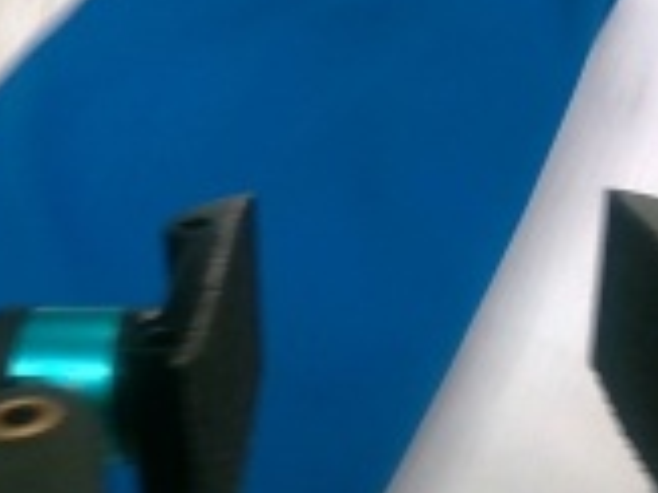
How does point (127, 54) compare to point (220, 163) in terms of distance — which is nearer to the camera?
point (220, 163)

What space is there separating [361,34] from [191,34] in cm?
5.5

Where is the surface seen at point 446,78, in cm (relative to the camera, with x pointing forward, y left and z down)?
(21.9, -2.9, -4.2)

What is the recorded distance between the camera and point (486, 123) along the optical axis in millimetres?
209

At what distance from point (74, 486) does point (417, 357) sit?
4.64 inches

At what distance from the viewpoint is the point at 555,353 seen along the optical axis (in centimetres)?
17.1

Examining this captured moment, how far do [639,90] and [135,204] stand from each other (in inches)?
5.02

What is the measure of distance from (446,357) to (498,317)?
0.049 ft

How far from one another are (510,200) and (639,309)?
0.330 ft

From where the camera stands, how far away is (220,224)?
0.332ft

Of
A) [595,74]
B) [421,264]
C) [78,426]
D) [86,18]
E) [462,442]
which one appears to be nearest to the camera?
[78,426]

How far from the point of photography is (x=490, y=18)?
22.7cm

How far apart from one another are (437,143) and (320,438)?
0.256ft

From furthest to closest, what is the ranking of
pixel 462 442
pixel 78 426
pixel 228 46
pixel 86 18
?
pixel 86 18
pixel 228 46
pixel 462 442
pixel 78 426

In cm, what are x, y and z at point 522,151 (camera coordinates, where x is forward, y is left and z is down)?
(20.3, -4.5, -2.2)

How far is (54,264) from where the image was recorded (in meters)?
0.217

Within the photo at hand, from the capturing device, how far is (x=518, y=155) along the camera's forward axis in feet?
0.665

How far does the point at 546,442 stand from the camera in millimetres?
160

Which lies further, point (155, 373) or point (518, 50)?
point (518, 50)

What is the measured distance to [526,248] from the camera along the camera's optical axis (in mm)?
189

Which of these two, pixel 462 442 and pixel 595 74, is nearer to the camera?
pixel 462 442

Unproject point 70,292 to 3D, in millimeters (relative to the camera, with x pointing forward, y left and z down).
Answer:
(209, 61, 11)

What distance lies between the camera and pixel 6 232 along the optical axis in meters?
0.230
